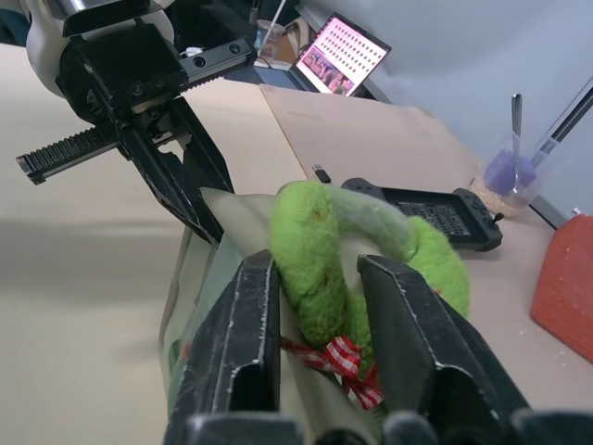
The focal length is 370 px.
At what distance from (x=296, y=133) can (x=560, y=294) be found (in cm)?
38.4

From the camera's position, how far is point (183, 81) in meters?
0.167

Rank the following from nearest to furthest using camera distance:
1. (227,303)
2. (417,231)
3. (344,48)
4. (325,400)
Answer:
(227,303), (325,400), (417,231), (344,48)

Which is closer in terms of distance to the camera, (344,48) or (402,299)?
(402,299)

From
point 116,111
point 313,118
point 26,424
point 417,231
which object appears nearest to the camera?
point 417,231

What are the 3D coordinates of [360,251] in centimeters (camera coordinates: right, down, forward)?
(2.1, 0.9, 11.3)

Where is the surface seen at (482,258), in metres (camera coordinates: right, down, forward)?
(0.241, 0.045, 0.468)

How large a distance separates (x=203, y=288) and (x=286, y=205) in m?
0.062

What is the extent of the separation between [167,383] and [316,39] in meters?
1.137

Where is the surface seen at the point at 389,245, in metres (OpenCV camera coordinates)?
(0.031, 0.007, 0.117)

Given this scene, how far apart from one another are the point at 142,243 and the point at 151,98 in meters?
0.178

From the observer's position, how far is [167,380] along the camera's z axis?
0.232m

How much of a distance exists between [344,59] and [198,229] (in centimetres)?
100.7

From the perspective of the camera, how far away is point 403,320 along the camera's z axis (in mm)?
70

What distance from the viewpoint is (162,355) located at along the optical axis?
245mm

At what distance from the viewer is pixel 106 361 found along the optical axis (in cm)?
23.4

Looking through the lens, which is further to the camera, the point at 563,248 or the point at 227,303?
the point at 563,248

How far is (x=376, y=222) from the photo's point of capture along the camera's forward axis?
115mm

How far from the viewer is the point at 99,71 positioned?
152 millimetres

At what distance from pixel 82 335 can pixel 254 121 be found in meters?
0.380

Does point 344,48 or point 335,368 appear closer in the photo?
point 335,368

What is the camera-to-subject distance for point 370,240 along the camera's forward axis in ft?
0.383

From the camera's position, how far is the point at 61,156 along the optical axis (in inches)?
6.66
